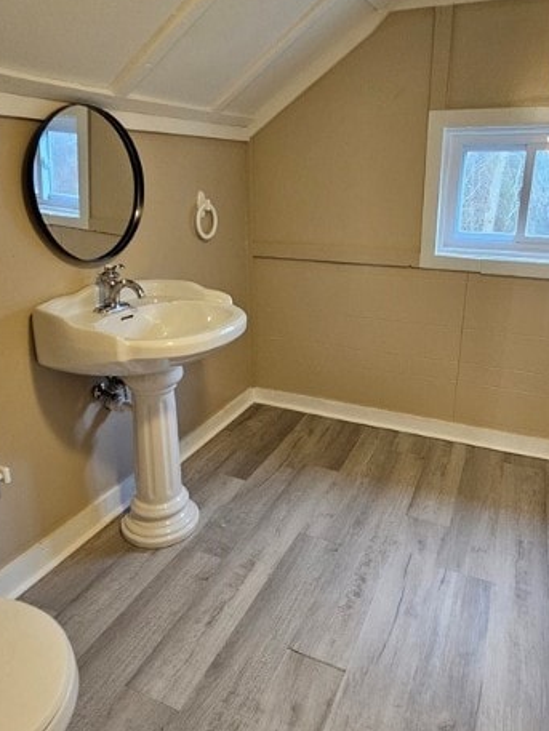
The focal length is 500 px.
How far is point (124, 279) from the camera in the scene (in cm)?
194

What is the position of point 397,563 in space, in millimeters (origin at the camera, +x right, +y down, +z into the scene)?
(458, 714, 1859)

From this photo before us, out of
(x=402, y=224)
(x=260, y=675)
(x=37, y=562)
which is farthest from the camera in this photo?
(x=402, y=224)

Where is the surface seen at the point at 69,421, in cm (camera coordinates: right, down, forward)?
(-73, 19, 189)

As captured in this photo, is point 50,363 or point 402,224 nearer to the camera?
point 50,363

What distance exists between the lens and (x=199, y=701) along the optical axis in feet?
4.68

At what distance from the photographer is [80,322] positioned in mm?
1666

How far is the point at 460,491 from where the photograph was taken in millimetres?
2237

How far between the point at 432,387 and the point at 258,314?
1068 millimetres

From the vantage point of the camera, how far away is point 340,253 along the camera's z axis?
8.48ft

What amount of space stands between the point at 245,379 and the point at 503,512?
61.3 inches

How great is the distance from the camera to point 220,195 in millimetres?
2476

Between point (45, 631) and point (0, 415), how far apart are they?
0.74 m

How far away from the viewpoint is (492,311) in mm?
2329

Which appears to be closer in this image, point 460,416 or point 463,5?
point 463,5

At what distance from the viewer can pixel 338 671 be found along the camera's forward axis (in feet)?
4.89

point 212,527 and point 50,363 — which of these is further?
point 212,527

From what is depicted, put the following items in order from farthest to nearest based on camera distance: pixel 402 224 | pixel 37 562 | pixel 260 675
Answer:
pixel 402 224 > pixel 37 562 > pixel 260 675

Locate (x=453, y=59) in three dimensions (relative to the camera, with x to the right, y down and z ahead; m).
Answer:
(0.79, -1.35, 2.08)

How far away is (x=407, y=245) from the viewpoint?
242 cm

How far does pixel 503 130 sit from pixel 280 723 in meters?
2.32

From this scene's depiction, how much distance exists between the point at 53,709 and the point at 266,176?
2.35 metres

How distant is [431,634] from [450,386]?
1281mm
